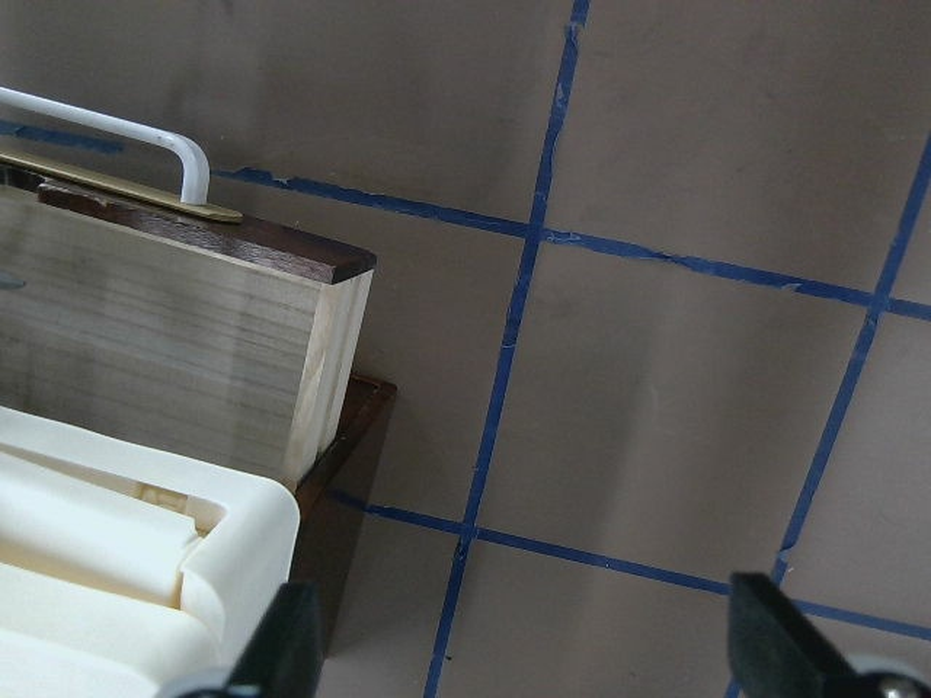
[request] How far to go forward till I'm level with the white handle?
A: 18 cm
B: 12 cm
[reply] A
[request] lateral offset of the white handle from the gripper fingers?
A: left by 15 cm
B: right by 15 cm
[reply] A
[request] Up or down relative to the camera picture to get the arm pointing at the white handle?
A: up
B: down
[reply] A
